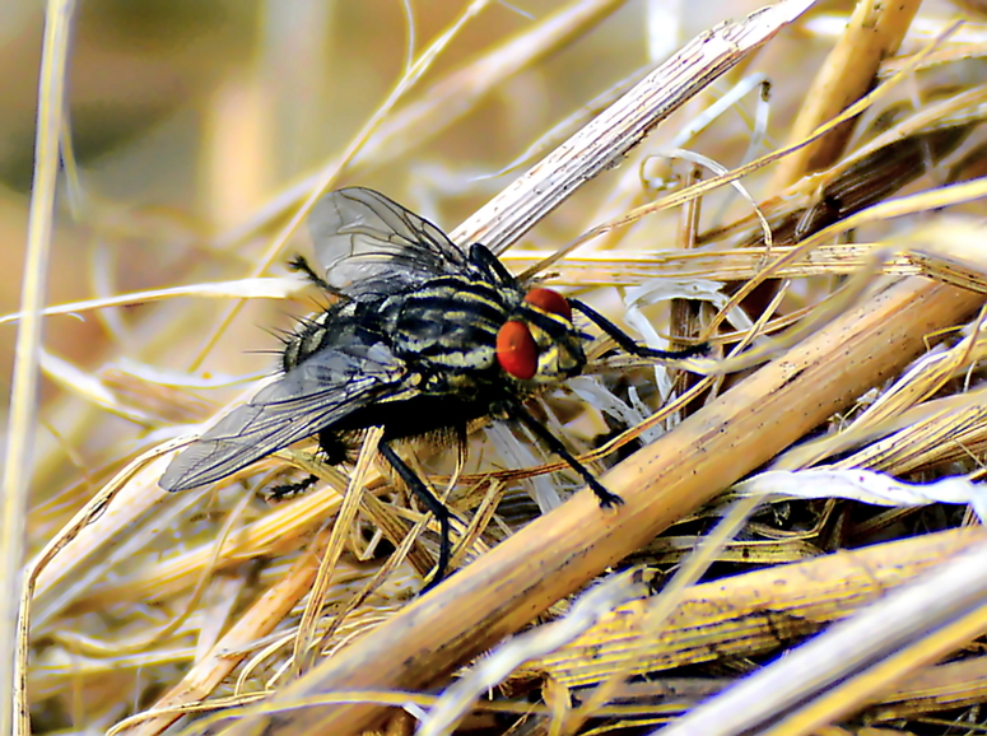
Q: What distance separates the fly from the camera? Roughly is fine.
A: It's roughly 31 mm from the lens.
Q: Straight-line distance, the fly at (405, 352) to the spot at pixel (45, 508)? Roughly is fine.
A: Estimated: 22 mm.
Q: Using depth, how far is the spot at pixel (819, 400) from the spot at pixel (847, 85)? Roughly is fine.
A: Somewhere around 14 mm.
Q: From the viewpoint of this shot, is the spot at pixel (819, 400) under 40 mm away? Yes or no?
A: Yes.
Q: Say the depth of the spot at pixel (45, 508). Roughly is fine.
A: 42 mm, roughly.
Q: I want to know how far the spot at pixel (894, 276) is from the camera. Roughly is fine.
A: Depth: 30 mm.
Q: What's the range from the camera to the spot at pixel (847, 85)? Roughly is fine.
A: Roughly 34 mm.
